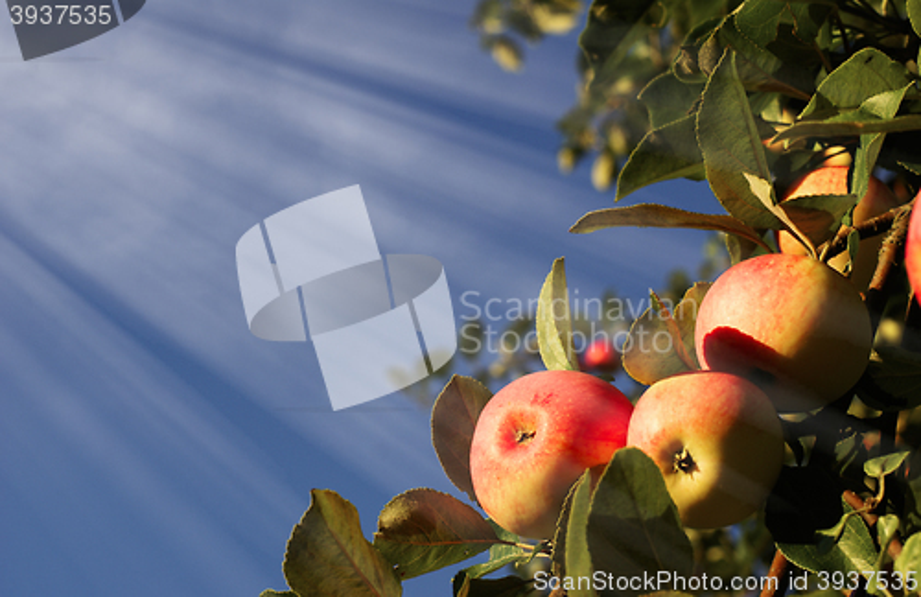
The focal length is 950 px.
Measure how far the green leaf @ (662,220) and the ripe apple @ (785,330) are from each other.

0.068 m

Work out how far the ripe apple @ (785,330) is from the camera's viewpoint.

0.380 m

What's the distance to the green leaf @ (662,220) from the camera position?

0.404 m

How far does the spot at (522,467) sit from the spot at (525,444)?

0.011 m

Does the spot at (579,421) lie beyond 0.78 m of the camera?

no

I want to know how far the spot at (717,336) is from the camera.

0.398 m

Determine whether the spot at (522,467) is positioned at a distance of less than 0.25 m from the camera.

no

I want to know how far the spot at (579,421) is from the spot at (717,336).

0.068 m

